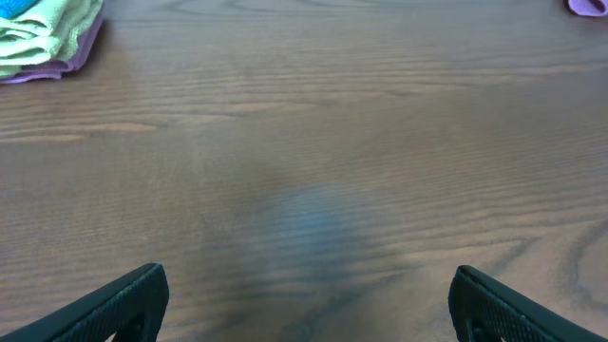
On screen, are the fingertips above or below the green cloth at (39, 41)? below
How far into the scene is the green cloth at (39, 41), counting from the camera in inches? roughly 11.2 inches
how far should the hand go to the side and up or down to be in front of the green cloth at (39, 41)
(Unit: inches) 9.7 inches left and 2.2 inches up
